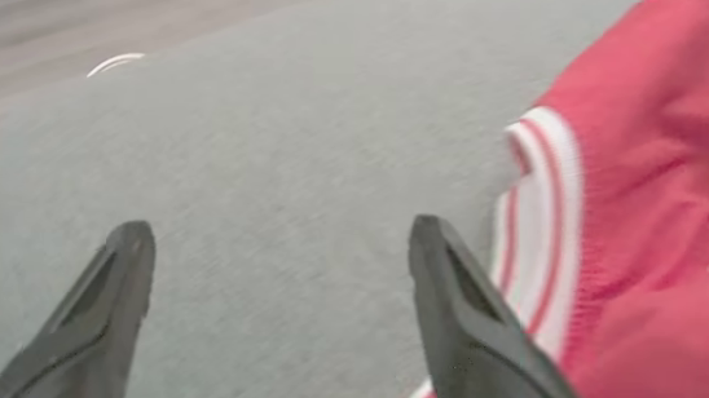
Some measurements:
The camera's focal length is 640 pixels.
(1) Quick one: depth of pixel (681, 168)? Give it in mm.
Solution: 238
(2) What's the range from the camera to pixel (622, 96)? Give it in mm.
Solution: 238
(3) How far away from the viewer does pixel (347, 43) sit? Give it in mm.
Solution: 427
(4) Estimate, in the real 3D scene, the distance from pixel (681, 168) to pixel (334, 153). Give it in mm.
Solution: 152
(5) What distance is pixel (327, 98) from the camera at? Give it in mm.
Solution: 368
